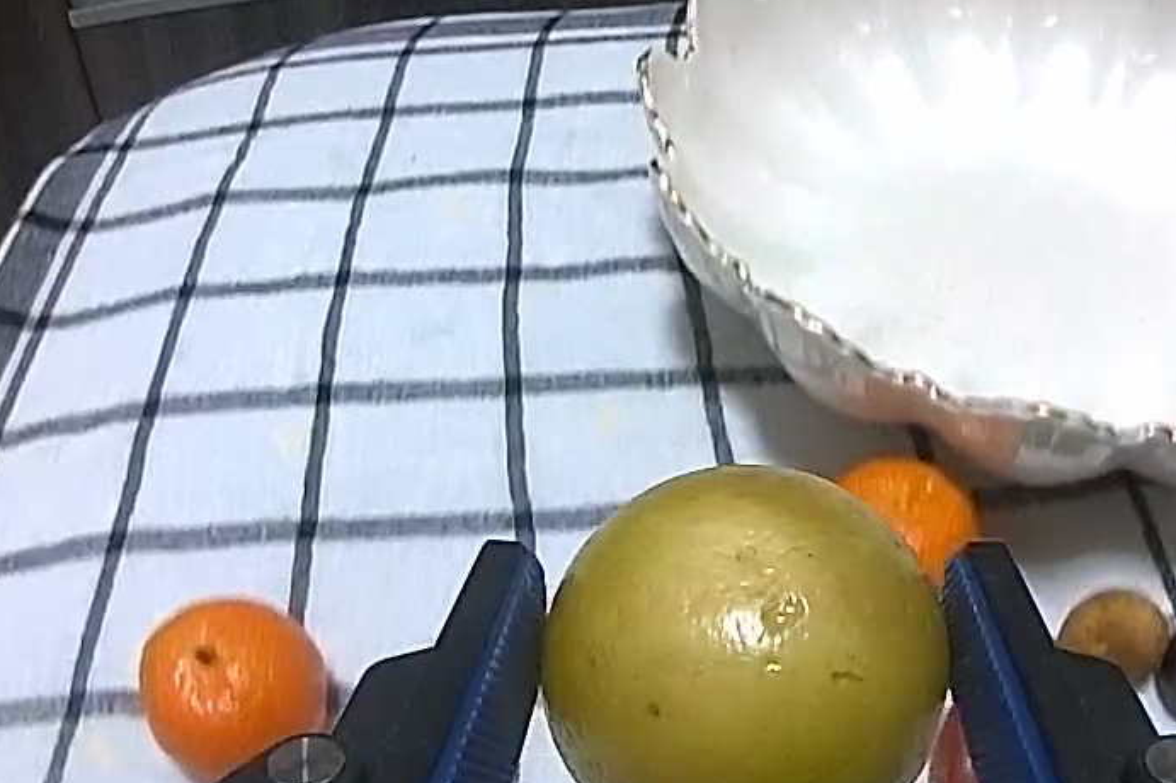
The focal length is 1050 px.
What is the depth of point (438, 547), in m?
0.274
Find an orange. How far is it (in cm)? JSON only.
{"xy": [228, 674], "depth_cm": 20.5}
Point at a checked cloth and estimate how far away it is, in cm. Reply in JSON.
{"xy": [351, 314], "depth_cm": 33.7}
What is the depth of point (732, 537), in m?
0.104
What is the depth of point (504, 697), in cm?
9.2
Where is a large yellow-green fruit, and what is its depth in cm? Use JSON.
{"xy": [739, 628], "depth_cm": 9.7}
